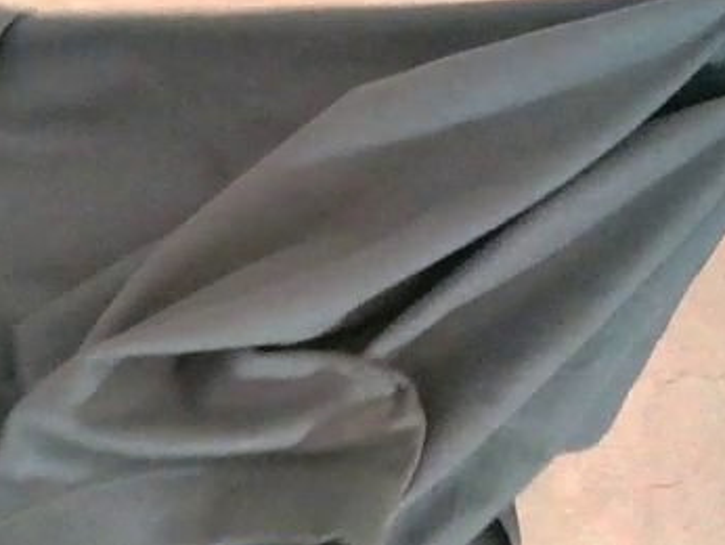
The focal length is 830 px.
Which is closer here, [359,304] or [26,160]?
[359,304]

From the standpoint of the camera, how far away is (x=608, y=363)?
292 mm

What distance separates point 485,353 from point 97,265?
16.3 cm

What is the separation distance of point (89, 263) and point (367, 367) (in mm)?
141

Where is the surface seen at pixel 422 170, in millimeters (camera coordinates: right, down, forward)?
(18, -31, 259)

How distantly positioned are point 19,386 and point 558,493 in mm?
306

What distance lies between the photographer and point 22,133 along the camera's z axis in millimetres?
337

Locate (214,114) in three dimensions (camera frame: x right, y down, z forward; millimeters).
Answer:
(-63, -67, 345)

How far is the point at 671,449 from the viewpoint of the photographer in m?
0.547

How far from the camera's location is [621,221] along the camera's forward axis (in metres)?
0.267

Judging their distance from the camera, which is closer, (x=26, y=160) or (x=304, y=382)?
(x=304, y=382)

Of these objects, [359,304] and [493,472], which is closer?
[359,304]

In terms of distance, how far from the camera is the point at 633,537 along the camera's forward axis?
49.8 centimetres

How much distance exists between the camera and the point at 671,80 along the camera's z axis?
10.10 inches

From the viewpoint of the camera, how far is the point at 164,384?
9.67 inches

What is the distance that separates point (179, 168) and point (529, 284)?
161mm

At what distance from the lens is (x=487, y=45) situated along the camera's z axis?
0.280 m

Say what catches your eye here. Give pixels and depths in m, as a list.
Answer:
- fabric (286, 271): 0.246 m
